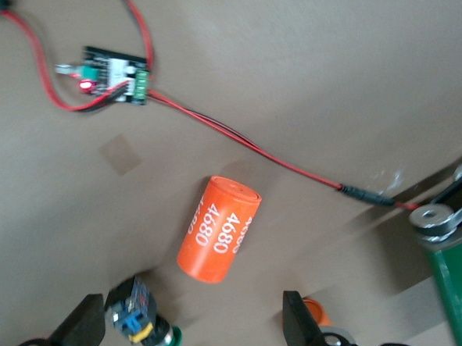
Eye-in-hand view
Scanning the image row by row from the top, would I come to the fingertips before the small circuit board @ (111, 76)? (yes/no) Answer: No.
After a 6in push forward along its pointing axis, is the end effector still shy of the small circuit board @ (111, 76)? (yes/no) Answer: No
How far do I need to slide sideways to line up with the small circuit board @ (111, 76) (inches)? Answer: Close to 2.6in left.
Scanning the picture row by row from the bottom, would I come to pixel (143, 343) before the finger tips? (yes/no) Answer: Yes.
